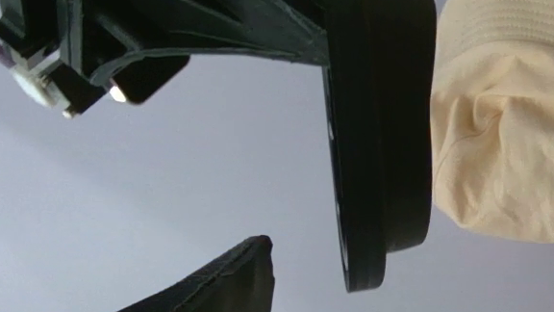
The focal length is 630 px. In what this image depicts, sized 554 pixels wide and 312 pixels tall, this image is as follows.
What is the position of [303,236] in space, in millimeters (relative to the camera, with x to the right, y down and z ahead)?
(30, 84, 664)

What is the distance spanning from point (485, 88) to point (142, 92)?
11.69 inches

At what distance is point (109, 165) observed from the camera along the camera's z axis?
0.704 metres

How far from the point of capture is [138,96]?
30.7cm

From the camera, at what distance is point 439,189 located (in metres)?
0.506

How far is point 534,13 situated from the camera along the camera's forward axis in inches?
17.21

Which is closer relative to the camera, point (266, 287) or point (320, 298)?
point (266, 287)

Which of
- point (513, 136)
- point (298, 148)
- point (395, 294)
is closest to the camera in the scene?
point (513, 136)

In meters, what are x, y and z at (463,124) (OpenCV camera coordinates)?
(0.153, -0.026, 0.499)

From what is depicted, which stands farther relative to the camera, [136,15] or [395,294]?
[395,294]

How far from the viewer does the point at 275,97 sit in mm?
695

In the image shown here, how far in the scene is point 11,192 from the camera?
2.349 feet

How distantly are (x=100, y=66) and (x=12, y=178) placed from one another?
51.6 centimetres

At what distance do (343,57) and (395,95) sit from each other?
13 mm

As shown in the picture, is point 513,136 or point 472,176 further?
point 472,176

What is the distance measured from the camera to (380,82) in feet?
0.416

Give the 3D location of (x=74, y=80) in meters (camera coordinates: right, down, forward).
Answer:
(-0.084, -0.032, 0.297)

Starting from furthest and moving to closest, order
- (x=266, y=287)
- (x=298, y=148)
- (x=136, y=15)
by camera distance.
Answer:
(x=298, y=148) > (x=136, y=15) > (x=266, y=287)

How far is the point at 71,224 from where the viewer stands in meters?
0.699

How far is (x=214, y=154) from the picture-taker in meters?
0.696

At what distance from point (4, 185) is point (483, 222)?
0.501 meters

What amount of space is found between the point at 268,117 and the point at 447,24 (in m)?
0.241

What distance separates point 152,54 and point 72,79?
7.9cm
